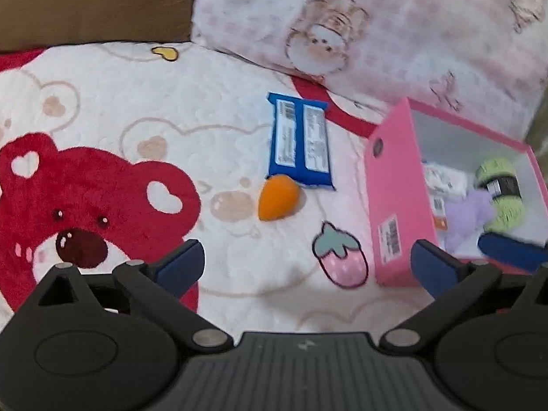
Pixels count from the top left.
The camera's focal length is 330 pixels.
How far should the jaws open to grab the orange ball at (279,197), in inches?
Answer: 1.6 in
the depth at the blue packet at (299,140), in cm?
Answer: 39.0 cm
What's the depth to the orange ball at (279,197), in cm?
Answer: 33.4 cm
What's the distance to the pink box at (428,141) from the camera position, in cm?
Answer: 44.9 cm
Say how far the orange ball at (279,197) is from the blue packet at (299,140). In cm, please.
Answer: 8.6 cm
